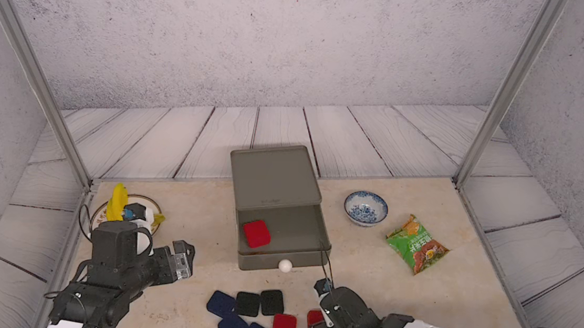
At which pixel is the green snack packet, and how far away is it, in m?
(413, 241), 1.012 m
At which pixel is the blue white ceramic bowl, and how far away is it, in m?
(366, 209), 1.138 m
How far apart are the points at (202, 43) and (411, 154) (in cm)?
69.7
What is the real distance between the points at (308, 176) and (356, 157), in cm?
32.2
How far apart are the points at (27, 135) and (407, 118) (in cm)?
99.9
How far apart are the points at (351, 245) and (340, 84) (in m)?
0.429
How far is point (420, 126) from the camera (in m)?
1.132
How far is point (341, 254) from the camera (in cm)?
106.6
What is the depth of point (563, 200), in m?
0.872
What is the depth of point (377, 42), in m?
0.950
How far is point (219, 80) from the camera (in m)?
1.027
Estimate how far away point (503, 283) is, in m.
1.052
